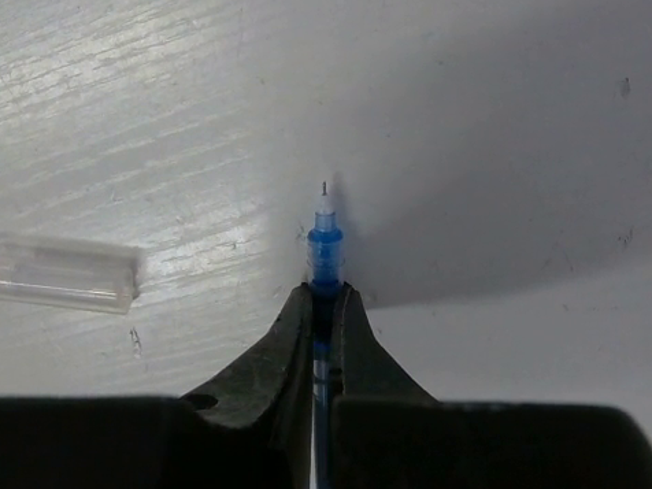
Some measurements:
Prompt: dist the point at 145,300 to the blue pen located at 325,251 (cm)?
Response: 6 centimeters

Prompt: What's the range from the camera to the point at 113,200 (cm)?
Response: 14 centimeters

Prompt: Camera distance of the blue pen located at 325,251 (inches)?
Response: 5 inches

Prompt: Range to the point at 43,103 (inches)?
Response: 5 inches

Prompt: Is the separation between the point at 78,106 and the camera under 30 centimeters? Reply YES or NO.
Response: YES

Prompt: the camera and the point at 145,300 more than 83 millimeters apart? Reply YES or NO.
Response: YES

